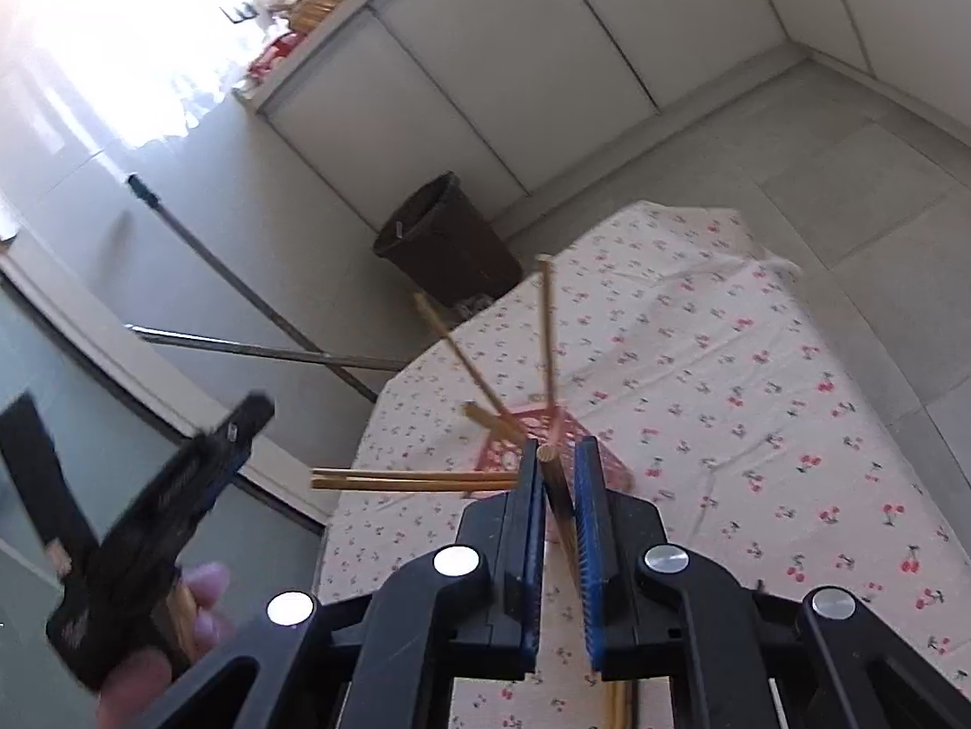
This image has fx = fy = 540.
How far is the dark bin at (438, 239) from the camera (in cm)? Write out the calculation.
Physical size ≈ 21.6 cm
Edge pixels: (411, 277), (488, 222)
Size in pixels = √((488 − 411)² + (277 − 222)²) = 95 px
Depth = focal length × physical size / size in pixels = 540 × 21.6 / 95 = 122.8 cm
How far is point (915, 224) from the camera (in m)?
0.70
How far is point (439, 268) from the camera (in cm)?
117.7
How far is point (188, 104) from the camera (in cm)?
92.4
